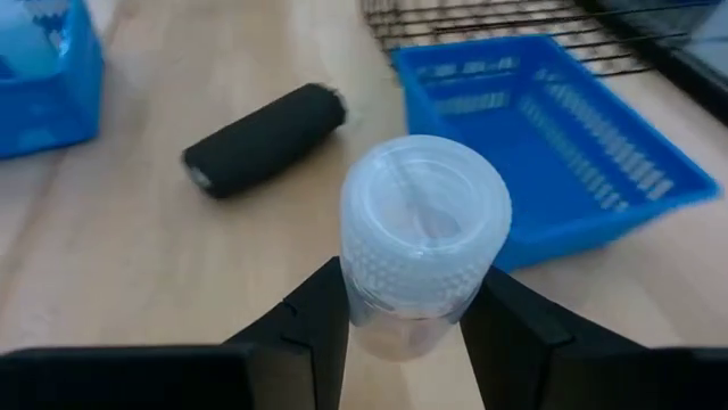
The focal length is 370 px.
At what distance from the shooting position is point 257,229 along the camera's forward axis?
0.714 ft

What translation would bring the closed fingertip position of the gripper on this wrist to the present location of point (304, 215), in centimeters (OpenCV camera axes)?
(-4.8, -1.2, 11.6)

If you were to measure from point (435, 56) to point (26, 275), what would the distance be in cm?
26.8

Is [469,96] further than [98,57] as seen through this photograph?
No

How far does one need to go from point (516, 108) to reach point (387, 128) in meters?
0.100

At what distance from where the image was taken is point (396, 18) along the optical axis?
38.5cm

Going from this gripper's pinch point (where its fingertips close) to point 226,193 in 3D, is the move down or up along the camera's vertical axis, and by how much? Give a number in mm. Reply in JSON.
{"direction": "up", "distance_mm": 26}

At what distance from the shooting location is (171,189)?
0.234 meters

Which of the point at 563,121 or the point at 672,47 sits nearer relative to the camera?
the point at 563,121

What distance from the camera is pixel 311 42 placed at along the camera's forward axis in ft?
1.155

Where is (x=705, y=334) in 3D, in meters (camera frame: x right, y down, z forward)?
(0.176, 0.066, 0.188)

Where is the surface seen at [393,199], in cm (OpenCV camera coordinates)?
(0.5, -0.1, 6.7)

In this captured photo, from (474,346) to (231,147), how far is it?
178 millimetres

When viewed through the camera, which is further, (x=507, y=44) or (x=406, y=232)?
(x=507, y=44)

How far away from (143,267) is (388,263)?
0.188 metres

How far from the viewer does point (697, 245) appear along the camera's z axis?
22.2 cm

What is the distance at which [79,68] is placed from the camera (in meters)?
0.239

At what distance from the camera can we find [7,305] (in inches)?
7.23

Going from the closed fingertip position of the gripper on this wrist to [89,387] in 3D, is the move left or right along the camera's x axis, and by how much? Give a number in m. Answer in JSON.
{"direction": "left", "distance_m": 0.038}

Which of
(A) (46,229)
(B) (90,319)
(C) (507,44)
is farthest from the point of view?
(C) (507,44)

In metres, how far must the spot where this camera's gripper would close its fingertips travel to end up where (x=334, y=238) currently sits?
0.111

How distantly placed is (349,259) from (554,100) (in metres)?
0.233

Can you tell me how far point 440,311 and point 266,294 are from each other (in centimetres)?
14.1

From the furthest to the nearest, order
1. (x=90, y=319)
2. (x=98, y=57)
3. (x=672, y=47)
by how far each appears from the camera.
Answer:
(x=672, y=47), (x=98, y=57), (x=90, y=319)

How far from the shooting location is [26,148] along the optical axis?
238 mm

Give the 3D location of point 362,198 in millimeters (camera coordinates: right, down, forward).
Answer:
(-1, -1, 66)

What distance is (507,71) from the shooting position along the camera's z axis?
0.261 metres
